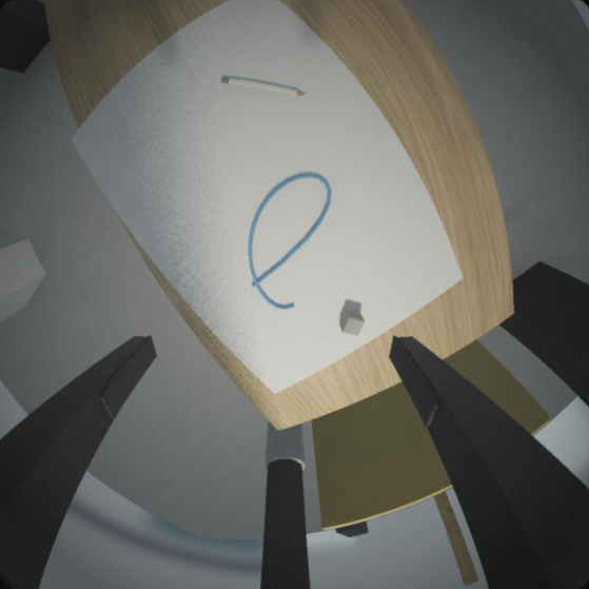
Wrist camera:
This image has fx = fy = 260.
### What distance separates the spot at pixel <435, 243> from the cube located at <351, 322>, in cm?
16.4 centimetres

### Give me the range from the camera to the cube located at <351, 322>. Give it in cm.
33.0 centimetres

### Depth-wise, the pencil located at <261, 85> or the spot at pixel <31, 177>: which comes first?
the pencil located at <261, 85>

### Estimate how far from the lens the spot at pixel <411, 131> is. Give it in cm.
25.7 centimetres

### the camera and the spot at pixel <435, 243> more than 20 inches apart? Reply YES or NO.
NO

